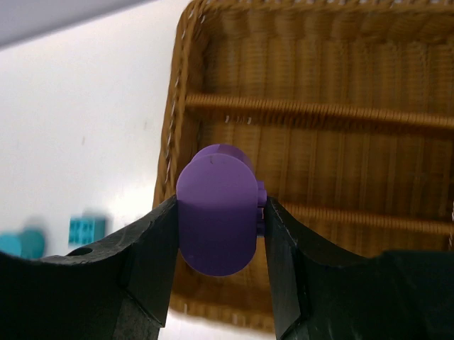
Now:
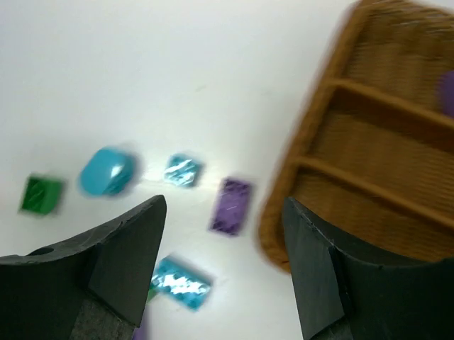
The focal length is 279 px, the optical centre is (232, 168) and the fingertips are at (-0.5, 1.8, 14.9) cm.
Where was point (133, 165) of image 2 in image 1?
[43, 238]
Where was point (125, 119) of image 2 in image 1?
[21, 195]
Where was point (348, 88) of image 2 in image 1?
[195, 103]
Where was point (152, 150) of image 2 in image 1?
[54, 218]
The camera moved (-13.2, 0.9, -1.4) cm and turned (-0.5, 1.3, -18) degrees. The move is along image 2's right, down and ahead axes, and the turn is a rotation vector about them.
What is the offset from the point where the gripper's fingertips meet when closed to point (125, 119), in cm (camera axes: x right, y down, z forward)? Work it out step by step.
Match in image 1: (21, 195)
Lens distortion: small
Without the rotation = (21, 195) rotated by (0.5, -1.3, 18) degrees = (13, 124)
Shift in x = 13 − 125 = -112 px
Pixels from centre = 13 − 232 = -219 px
Depth = (focal length × move right − pixels from centre × move ahead) ÷ shift = (279 × (-13.2) − (-219) × (-1.4)) ÷ (-112) = (-3682.8 − 306.6) ÷ (-112) = -3989.4 ÷ (-112) = 35.6 cm
Right of the camera ≈ -13.8 cm
Down from the camera ≈ -6.3 cm
Offset = (right, down, depth) − fingertips = (-13.8, -6.3, 35.6) − (-0.5, 1.8, 14.9) = (-13.3, -8.1, 20.7) cm
Between the fingers? no
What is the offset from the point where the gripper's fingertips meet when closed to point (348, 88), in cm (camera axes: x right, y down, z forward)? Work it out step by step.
Match in image 1: (195, 103)
Lens distortion: small
Without the rotation = (195, 103) rotated by (0.5, -1.3, 18) degrees = (211, 91)
Shift in x = 211 − 348 = -137 px
Pixels from centre = 211 − 232 = -21 px
Depth = (focal length × move right − pixels from centre × move ahead) ÷ shift = (279 × (-13.2) − (-21) × (-1.4)) ÷ (-137) = (-3682.8 − 29.4) ÷ (-137) = -3712.2 ÷ (-137) = 27.1 cm
Right of the camera = (x − centre x) × depth ÷ focal length = (348 − 232) × 27.1 ÷ 279 = 11.3 cm
Down from the camera = (y − centre y) × depth ÷ focal length = (88 − 168) × 27.1 ÷ 279 = -7.8 cm
Offset = (right, down, depth) − fingertips = (11.3, -7.8, 27.1) − (-0.5, 1.8, 14.9) = (11.8, -9.6, 12.2) cm
Between the fingers? no
